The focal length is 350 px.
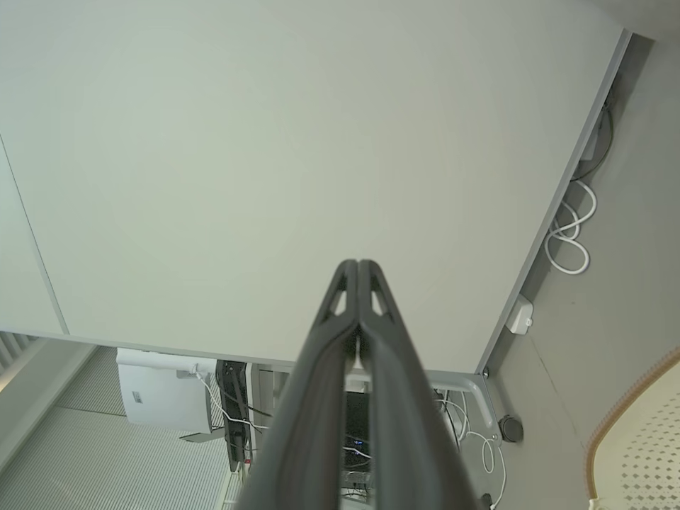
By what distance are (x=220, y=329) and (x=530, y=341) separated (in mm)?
824

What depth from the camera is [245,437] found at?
1.228m

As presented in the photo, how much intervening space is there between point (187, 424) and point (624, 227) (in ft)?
4.450

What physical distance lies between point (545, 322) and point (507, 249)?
21.6 centimetres

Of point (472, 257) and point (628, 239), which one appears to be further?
point (472, 257)

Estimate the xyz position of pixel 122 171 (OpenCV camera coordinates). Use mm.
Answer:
(-448, -173, 724)

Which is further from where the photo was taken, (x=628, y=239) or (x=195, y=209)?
(x=195, y=209)

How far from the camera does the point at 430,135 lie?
2.151 ft

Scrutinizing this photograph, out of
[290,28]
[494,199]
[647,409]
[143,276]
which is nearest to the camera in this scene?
[647,409]

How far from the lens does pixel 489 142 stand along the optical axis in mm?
654

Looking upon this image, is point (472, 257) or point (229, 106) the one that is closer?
point (229, 106)

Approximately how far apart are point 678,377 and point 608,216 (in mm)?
399

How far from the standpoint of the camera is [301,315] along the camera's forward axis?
915mm

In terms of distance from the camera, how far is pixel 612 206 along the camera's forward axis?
0.634 meters

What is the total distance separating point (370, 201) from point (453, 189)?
176 millimetres

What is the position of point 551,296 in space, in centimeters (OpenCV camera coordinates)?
(50.8, 10.0, 79.9)

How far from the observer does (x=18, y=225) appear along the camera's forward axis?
803 millimetres

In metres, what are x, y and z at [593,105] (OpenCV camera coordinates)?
(0.477, -0.283, 0.607)

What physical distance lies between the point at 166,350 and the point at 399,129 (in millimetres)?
880

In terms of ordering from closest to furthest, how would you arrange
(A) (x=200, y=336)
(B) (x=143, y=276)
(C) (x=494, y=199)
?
(C) (x=494, y=199) < (B) (x=143, y=276) < (A) (x=200, y=336)

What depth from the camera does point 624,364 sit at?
568 millimetres

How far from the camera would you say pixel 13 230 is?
811 millimetres

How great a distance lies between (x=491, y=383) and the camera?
3.475 feet
